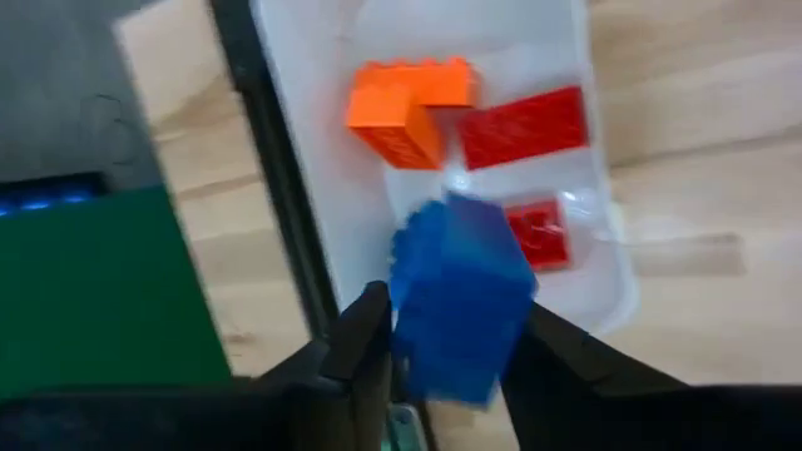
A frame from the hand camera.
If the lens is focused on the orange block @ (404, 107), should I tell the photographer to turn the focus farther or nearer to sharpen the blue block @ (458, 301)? nearer
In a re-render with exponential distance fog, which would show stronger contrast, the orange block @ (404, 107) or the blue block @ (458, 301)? the blue block
